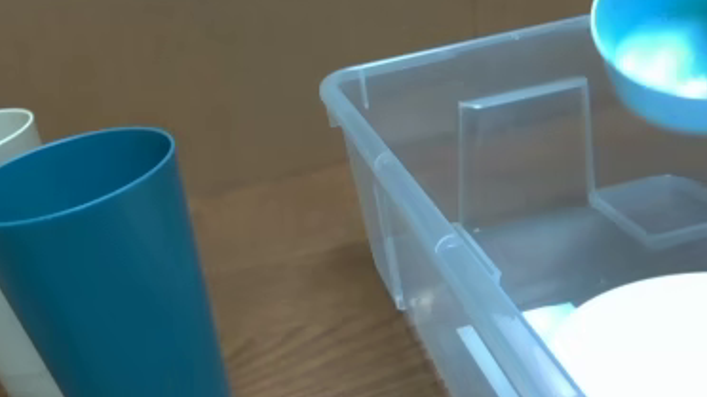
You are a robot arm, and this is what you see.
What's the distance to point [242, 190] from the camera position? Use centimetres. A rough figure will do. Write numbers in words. sixty centimetres
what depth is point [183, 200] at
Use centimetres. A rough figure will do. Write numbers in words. twenty-five centimetres
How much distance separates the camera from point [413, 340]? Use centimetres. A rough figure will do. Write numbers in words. thirty-seven centimetres
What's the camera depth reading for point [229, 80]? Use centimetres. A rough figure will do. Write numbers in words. fifty-seven centimetres
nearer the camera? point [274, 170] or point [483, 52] point [483, 52]
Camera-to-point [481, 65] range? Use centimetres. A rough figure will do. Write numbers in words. forty-two centimetres
